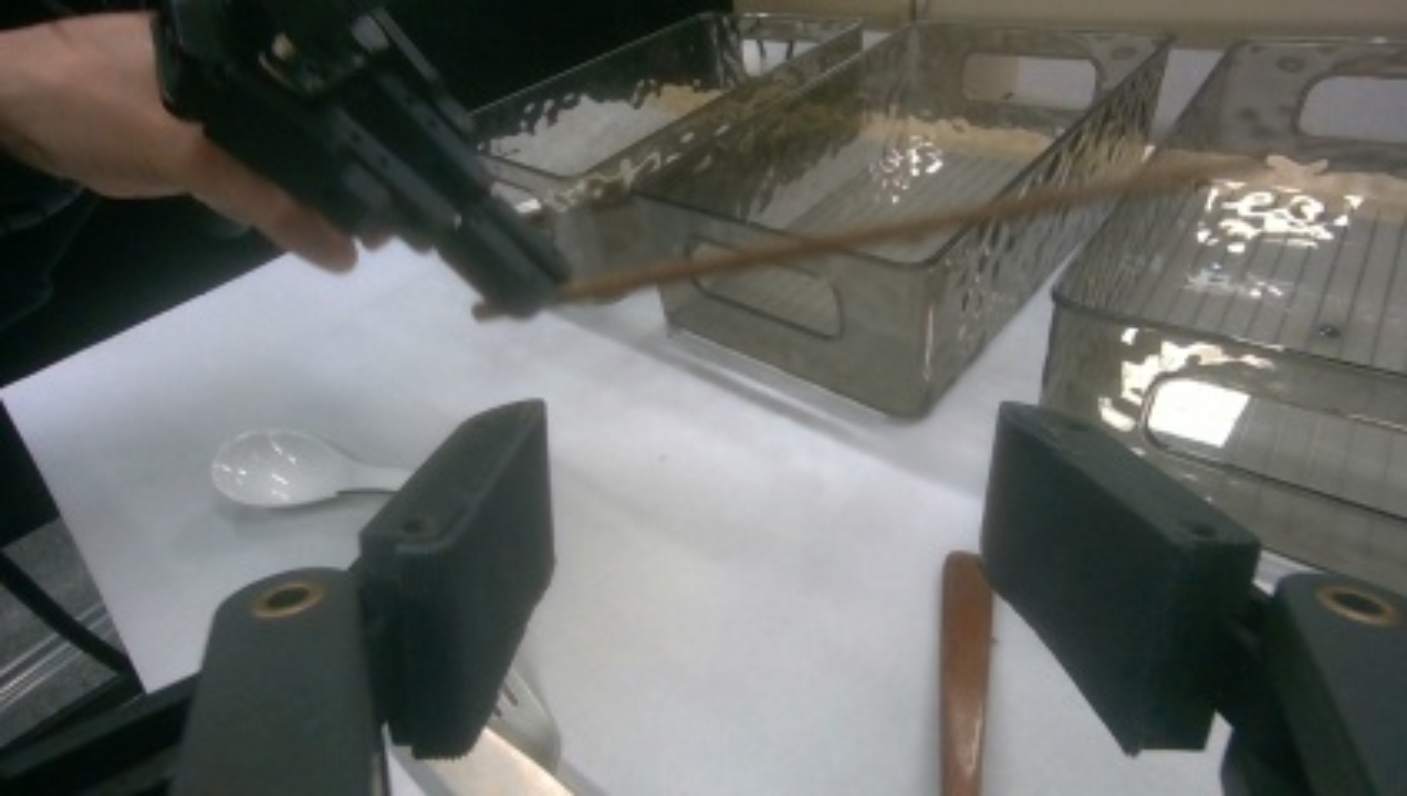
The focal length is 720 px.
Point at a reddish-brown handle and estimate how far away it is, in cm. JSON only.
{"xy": [963, 661], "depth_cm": 21.2}
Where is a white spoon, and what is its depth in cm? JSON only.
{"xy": [277, 469], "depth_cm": 32.8}
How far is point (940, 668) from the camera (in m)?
0.214
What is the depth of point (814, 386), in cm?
32.6
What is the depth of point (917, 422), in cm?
30.0
